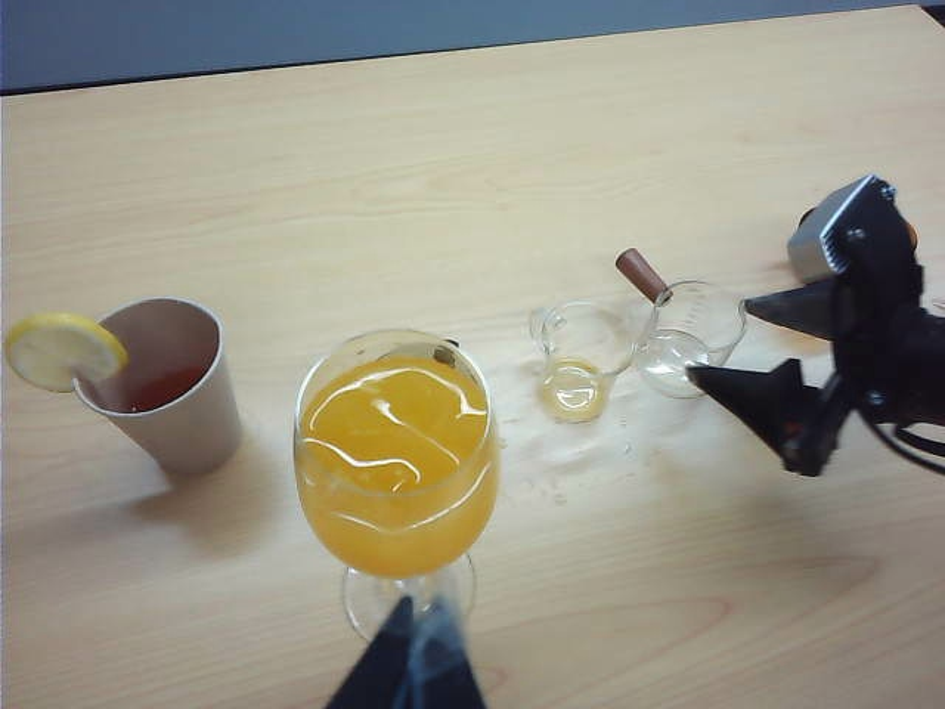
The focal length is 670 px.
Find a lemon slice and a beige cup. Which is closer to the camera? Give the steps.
Lemon slice: at (50, 347), depth ≈ 33.5 cm
Beige cup: at (169, 361), depth ≈ 40.1 cm
Compare the depths: 33.5 < 40.1
Closer to the camera: lemon slice
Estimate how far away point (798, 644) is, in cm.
38.0
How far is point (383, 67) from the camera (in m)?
0.67
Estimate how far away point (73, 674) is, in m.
0.35
